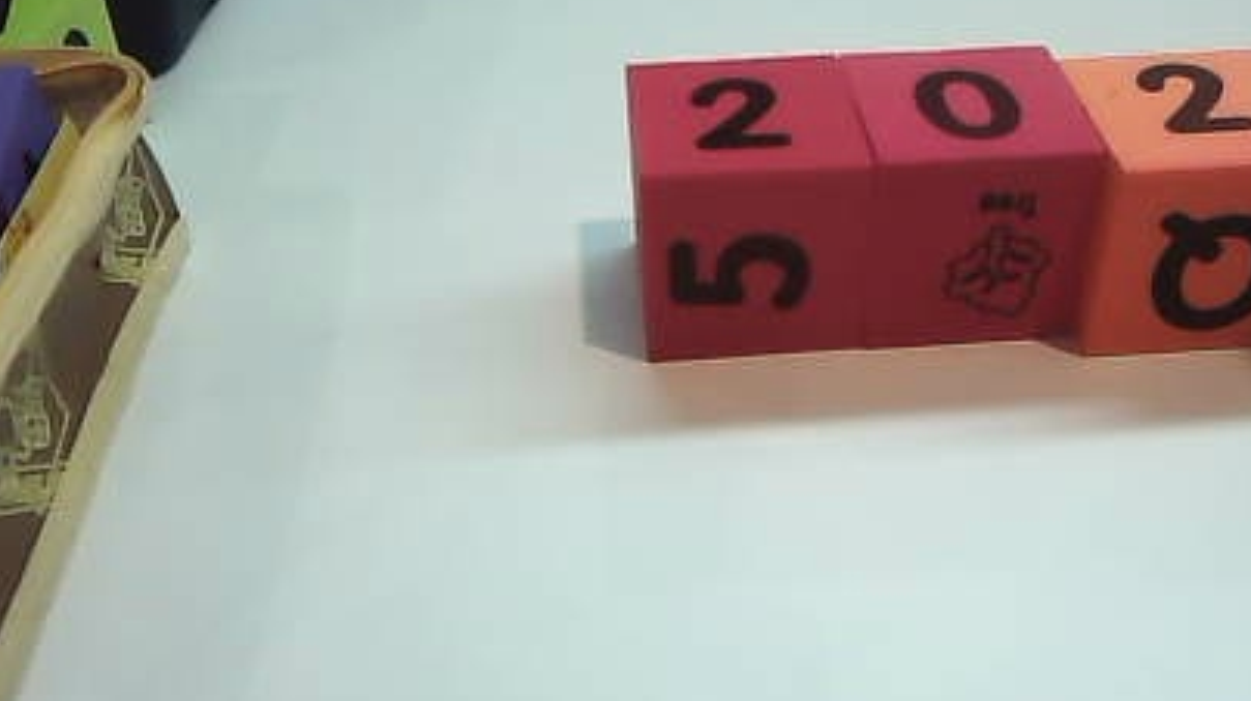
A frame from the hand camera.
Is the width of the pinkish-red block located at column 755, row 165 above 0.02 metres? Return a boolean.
True
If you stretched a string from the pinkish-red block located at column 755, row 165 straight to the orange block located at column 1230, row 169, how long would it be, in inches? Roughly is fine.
4 inches
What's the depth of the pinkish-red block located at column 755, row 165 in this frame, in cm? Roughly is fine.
30 centimetres
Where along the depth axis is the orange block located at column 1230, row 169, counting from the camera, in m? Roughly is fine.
0.30 metres
